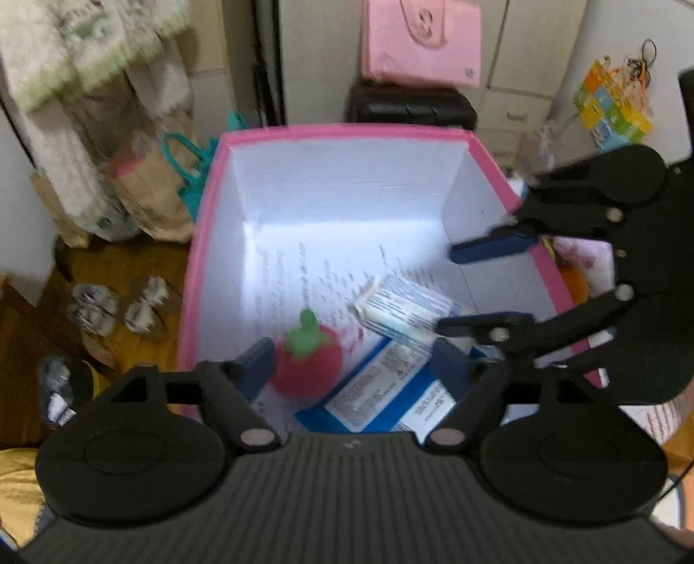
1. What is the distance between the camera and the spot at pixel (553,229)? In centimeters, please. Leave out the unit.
13.5
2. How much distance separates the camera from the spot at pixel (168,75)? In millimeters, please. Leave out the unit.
732
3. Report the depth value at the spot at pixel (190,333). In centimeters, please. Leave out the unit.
13.5
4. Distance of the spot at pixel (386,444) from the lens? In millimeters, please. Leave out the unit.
58
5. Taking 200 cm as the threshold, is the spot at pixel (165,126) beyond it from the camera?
No
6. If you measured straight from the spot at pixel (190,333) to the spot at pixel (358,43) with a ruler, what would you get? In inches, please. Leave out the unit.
35.9
